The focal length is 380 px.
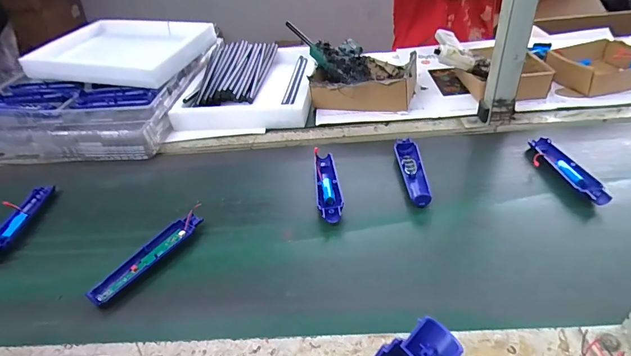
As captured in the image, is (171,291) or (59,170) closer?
(171,291)

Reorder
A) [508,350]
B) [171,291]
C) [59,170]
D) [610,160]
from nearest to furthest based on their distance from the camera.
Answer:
[508,350], [171,291], [610,160], [59,170]

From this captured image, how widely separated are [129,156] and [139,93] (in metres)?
0.200

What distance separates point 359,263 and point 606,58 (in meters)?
0.802

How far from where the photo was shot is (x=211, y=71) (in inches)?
36.93

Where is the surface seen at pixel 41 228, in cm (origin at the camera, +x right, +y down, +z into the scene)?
(-44.4, 8.2, 61.6)

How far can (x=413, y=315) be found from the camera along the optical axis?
19.89 inches

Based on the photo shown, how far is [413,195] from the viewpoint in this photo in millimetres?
570

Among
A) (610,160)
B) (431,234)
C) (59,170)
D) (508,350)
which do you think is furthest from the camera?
(59,170)

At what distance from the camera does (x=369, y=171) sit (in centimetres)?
65.3

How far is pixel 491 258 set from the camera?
1.771 feet

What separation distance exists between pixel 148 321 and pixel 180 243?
0.111 metres

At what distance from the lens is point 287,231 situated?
1.828 ft

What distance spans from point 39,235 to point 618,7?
107.96 inches

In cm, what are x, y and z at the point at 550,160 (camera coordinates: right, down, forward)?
(37.5, -2.8, 60.6)

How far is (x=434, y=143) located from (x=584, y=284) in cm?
32.0

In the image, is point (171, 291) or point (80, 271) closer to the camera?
point (171, 291)

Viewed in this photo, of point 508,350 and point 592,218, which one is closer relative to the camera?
point 508,350

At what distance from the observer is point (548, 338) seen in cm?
39.5

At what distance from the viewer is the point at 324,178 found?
0.627m

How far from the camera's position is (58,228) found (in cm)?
61.8

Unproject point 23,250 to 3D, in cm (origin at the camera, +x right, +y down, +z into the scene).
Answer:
(-43.3, 10.8, 56.5)

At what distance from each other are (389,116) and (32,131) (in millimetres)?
721
